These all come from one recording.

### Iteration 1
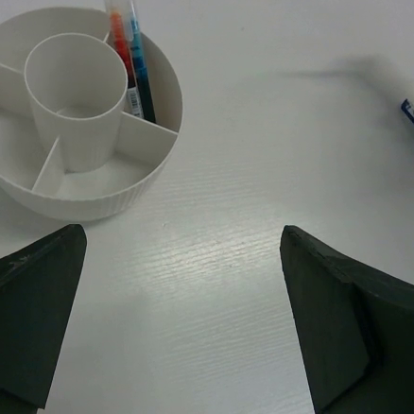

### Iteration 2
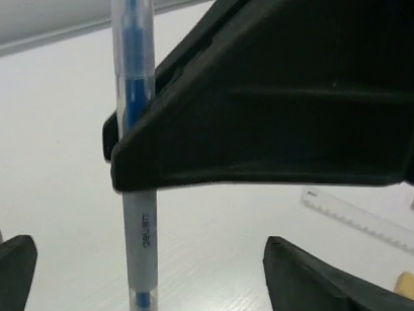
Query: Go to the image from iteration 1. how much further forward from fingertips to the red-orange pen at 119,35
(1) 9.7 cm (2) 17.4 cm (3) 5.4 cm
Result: (2) 17.4 cm
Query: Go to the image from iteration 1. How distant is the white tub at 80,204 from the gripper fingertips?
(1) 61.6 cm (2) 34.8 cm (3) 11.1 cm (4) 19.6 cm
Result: (3) 11.1 cm
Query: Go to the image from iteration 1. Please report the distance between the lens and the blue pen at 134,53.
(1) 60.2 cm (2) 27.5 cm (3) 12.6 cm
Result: (2) 27.5 cm
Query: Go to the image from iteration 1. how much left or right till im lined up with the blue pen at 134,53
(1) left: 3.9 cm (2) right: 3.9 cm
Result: (1) left: 3.9 cm
